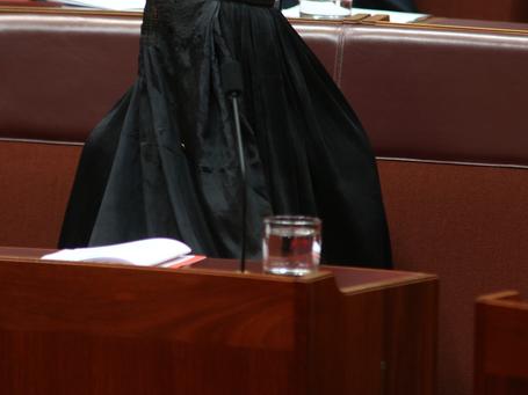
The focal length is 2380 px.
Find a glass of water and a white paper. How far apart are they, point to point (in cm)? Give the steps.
Glass of water: at (291, 244), depth: about 321.4 cm
White paper: at (125, 253), depth: about 328.8 cm
Gap across the image: about 22.7 cm
Depth gap = 328.8 - 321.4 = 7.4 cm
Distance = sqrt(gap across the image^2 + depth gap^2) = sqrt(22.7^2 + 7.4^2) = 23.9 cm
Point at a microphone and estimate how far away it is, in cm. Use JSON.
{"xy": [233, 95], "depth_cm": 334.6}
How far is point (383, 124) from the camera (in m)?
4.104
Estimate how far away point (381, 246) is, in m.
3.819
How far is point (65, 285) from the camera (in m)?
3.190
